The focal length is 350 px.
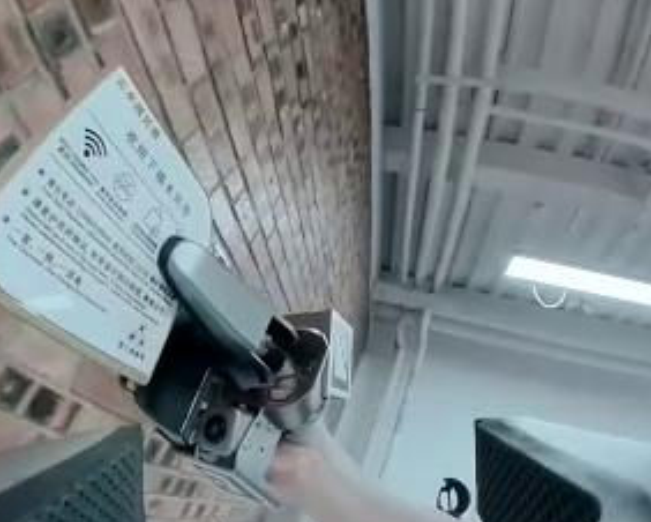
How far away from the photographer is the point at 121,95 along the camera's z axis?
0.141 metres

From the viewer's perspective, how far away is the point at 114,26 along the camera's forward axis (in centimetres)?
32.7

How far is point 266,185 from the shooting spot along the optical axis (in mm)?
788

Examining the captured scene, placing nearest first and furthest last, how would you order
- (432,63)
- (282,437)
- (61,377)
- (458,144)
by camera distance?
(282,437) → (61,377) → (432,63) → (458,144)

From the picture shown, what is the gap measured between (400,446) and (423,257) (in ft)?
5.051

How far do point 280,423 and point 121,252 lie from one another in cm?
14.8

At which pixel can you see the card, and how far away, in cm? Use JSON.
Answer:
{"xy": [81, 241], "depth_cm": 13.7}

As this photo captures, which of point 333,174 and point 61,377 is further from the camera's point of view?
point 333,174

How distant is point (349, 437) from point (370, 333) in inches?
39.23

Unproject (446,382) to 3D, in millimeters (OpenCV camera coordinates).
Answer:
(1059, 1064, 2894)

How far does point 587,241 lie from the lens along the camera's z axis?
7.489ft

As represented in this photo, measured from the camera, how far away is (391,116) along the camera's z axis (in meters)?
2.150

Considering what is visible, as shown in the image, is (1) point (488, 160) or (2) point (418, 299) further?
(2) point (418, 299)

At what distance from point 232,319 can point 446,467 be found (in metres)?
2.999

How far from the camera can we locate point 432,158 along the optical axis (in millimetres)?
1796

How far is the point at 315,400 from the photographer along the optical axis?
224 mm

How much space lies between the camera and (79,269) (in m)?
0.138

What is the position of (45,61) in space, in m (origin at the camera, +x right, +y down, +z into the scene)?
(-0.288, -0.204, 0.266)
